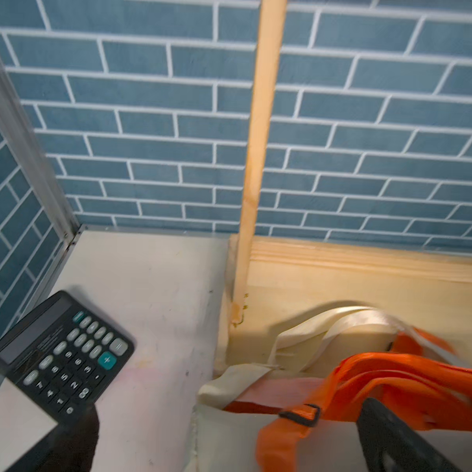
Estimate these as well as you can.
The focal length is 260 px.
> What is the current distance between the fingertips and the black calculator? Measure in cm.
approx. 34.5 centimetres
